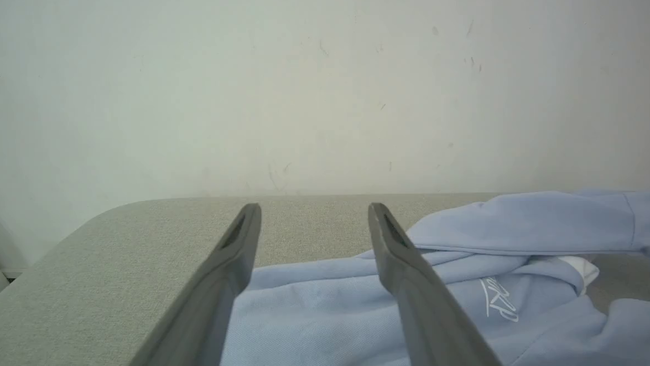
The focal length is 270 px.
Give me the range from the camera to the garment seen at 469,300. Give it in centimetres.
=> 23.5
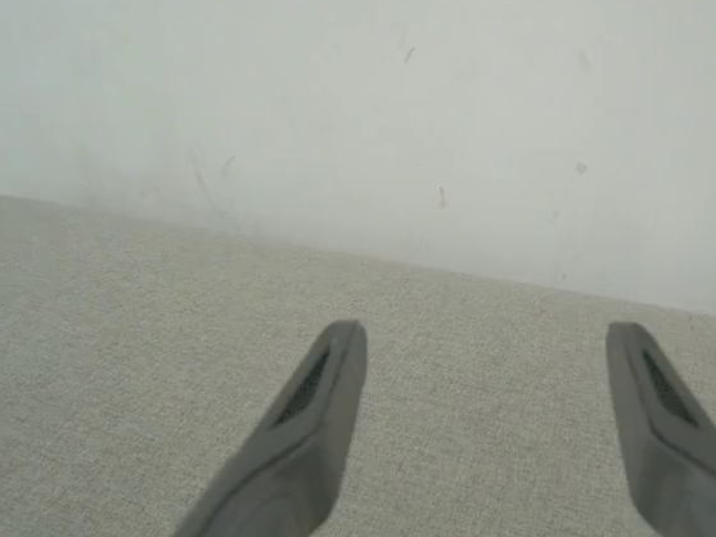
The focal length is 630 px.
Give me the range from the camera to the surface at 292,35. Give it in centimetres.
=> 57.2
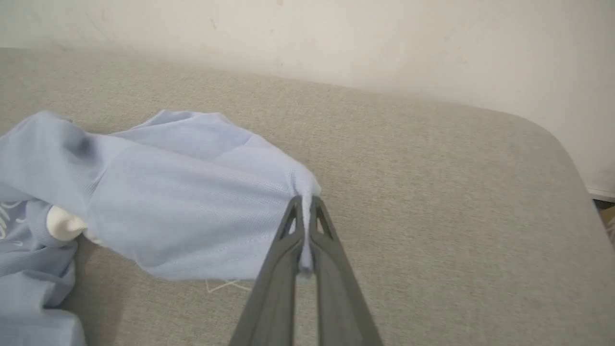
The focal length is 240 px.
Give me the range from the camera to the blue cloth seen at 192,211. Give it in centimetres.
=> 12.4
